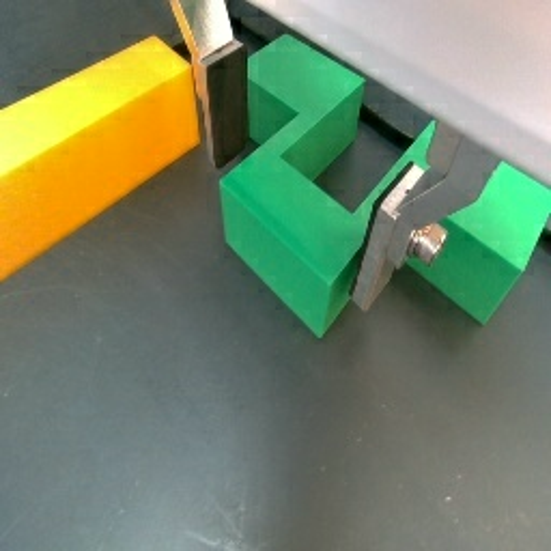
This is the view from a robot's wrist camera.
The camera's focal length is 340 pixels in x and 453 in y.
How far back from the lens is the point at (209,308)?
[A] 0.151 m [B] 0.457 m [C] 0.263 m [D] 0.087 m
[A] 0.151 m
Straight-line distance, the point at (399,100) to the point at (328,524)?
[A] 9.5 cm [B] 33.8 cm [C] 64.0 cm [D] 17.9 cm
[D] 17.9 cm
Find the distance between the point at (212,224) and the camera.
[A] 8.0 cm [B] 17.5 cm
[B] 17.5 cm
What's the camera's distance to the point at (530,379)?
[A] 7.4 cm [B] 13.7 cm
[B] 13.7 cm
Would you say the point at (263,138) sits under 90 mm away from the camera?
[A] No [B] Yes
[A] No
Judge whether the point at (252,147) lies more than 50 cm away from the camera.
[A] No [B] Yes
[A] No
